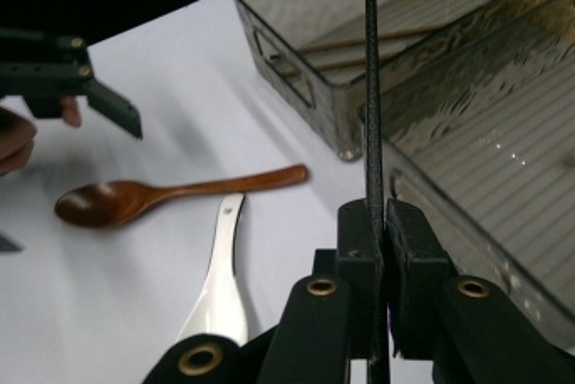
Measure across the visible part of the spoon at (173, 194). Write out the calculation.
Actual size ≈ 18.0 cm
Opposite edges: (56, 212), (305, 176)
Size in pixels = sqrt((305 - 56)^2 + (212 - 176)^2) = 252 px
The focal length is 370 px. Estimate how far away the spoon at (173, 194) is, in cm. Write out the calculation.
Depth = focal length * actual size / size in pixels = 370 * 18.0 / 252 = 26.4 cm
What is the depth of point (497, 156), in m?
0.266
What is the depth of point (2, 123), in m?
0.246
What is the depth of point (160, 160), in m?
0.300
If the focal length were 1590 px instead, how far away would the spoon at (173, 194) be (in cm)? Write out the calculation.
Depth = focal length * actual size / size in pixels = 1590 * 18.0 / 252 = 113.6 cm
